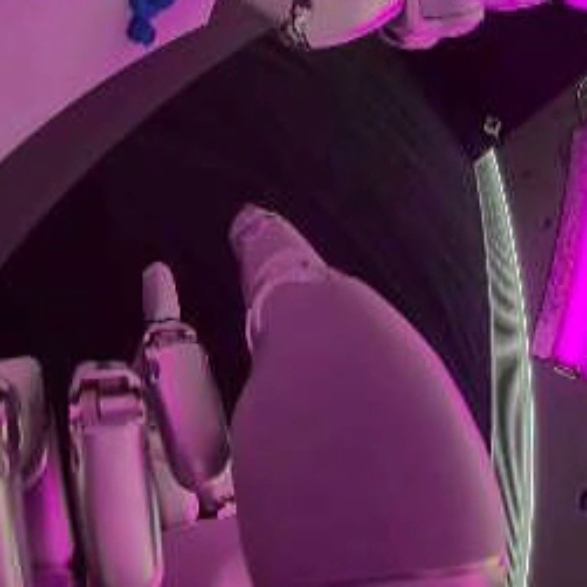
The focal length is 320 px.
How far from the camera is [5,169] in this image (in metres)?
0.173

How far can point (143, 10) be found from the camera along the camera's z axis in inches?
7.99

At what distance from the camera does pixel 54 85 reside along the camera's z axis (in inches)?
6.81

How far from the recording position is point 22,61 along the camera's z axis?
129mm

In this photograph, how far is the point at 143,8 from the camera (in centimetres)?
20.2

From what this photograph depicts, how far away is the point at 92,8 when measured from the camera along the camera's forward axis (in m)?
0.161
